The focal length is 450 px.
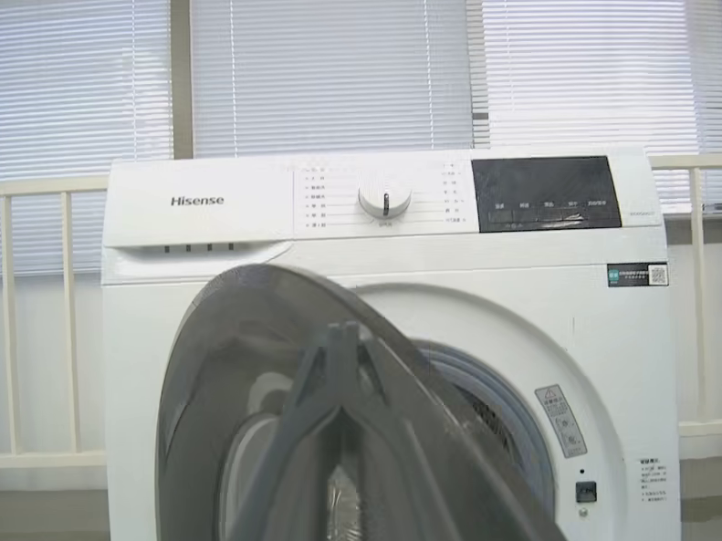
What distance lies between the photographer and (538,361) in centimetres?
45.5

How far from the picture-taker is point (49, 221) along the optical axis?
1.162 metres

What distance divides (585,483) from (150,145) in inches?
51.94

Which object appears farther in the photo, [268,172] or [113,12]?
[113,12]

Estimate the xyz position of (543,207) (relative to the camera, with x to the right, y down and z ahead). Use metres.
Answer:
(0.183, -0.063, 0.453)

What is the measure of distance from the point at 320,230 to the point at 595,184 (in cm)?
28.1

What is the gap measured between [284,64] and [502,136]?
2.234 ft

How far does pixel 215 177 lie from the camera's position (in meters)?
0.466

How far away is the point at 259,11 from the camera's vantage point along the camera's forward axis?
1306 mm

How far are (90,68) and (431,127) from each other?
1.016 metres

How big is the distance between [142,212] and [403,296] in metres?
0.280

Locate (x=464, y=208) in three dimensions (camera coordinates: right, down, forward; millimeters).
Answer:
(103, -62, 455)

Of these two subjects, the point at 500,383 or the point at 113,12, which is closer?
the point at 500,383

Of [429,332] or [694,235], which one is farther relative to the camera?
[694,235]

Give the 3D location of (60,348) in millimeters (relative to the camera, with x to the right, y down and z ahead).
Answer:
(-831, 218, 1232)

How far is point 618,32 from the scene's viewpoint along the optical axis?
135.2 centimetres

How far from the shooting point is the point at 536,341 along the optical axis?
45.5 cm

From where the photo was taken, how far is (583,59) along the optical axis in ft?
4.435

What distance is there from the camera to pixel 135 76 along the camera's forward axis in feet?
4.218

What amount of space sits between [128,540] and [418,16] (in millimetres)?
1420

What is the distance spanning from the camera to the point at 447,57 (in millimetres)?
1334
